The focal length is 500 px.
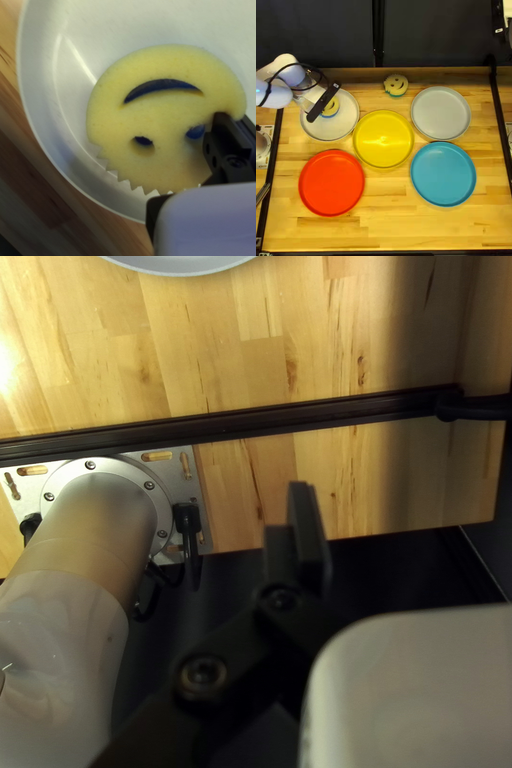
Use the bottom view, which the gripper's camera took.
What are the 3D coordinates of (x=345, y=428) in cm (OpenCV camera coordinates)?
(8.1, -7.5, 45.5)

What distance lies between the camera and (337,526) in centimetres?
51.1

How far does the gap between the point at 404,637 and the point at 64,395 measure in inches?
16.72

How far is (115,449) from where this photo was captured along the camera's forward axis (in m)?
0.456

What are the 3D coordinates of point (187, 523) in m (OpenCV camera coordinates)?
(-0.067, 0.012, 0.490)

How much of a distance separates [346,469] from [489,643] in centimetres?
41.1

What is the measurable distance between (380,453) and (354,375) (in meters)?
0.082

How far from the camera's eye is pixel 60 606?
0.316 m

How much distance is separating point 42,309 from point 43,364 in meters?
0.045

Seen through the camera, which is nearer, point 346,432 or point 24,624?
point 24,624

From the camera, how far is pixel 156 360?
0.421 metres

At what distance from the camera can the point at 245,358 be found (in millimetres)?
421

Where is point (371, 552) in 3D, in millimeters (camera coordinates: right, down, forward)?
(147, 52, 641)

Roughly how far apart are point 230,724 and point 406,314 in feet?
1.272

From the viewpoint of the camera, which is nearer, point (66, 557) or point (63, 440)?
point (66, 557)

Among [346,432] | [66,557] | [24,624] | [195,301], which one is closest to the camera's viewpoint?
[24,624]

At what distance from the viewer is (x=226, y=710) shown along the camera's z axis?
93mm

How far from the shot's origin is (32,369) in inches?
16.65

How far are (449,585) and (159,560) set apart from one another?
0.357m

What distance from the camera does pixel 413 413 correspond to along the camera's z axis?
439 mm

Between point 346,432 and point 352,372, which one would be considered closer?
point 352,372

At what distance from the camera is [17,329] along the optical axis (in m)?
0.406

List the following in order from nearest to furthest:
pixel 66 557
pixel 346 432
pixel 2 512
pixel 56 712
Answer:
pixel 56 712 → pixel 66 557 → pixel 346 432 → pixel 2 512
